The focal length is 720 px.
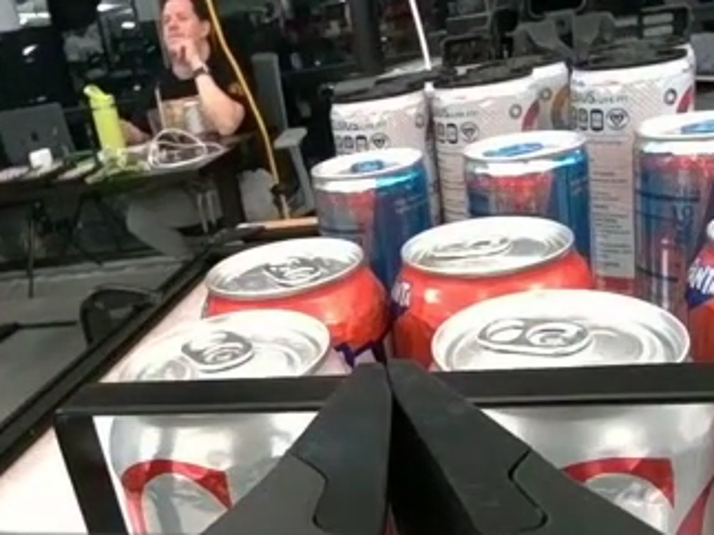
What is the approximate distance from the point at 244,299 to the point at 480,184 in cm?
13.1

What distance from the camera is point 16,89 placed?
3427 mm

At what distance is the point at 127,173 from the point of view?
2230mm

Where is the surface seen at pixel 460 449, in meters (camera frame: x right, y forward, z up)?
(0.011, 0.076, -0.019)

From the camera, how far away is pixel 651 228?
0.314m

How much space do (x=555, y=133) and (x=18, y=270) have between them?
4.366 meters

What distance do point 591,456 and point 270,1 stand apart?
362.9 centimetres

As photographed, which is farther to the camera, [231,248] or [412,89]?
[231,248]

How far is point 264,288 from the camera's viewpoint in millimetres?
234

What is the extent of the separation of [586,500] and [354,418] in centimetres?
2.8

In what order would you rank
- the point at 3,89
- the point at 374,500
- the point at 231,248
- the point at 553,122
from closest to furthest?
the point at 374,500, the point at 553,122, the point at 231,248, the point at 3,89

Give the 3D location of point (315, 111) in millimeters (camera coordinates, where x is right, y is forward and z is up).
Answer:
(-214, 3553, 774)

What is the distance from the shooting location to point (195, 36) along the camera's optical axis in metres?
2.678

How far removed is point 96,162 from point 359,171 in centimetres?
227.7

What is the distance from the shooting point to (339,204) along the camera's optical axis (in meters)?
0.324

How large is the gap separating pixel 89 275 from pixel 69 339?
0.852 m

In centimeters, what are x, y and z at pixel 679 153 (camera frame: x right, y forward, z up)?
(12.8, 29.3, 4.6)

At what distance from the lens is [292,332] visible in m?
0.193

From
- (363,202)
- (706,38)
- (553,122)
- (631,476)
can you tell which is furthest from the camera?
(706,38)

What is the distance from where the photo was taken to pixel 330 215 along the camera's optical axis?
32.9 cm

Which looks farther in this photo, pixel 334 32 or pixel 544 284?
pixel 334 32

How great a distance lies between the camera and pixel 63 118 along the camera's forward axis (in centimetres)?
268.4
